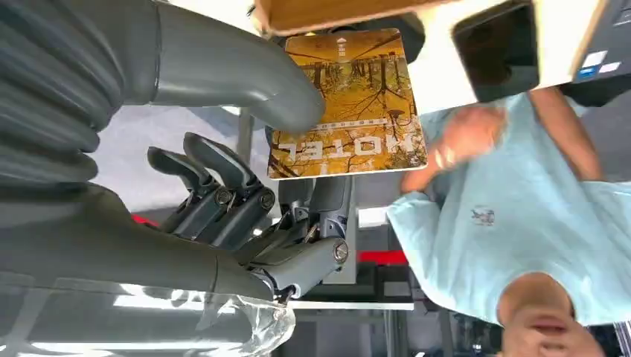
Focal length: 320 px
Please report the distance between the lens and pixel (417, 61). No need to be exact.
17 inches
